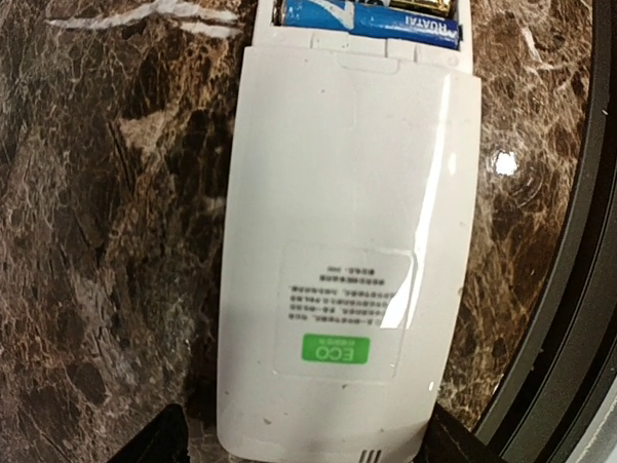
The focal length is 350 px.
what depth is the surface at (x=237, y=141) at 7.1 cm.
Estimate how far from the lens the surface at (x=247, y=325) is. 7.4 cm.
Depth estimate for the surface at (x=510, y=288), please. 9.1 cm.
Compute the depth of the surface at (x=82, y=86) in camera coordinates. 8.6 cm.
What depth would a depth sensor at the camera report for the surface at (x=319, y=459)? 7.8 cm.
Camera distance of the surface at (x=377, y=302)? 7.3 cm.
